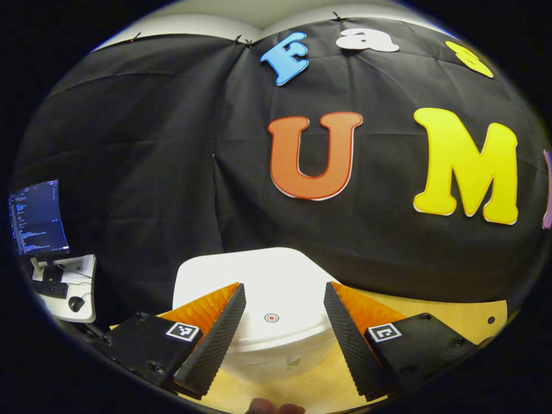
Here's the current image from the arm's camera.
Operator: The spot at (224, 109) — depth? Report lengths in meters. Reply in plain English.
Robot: Seen from the camera, the spot at (224, 109) lies at a depth of 0.682 m.
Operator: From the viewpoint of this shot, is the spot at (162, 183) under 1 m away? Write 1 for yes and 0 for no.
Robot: 1
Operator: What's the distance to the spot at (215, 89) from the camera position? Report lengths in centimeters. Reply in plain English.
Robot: Looking through the camera, the spot at (215, 89) is about 64.1 cm away.
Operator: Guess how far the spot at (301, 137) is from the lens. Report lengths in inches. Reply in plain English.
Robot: The spot at (301, 137) is at a depth of 20.7 in.
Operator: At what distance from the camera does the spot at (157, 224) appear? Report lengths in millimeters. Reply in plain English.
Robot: Relative to the camera, the spot at (157, 224) sits at a depth of 652 mm.
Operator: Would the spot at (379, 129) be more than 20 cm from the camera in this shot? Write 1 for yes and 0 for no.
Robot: 1
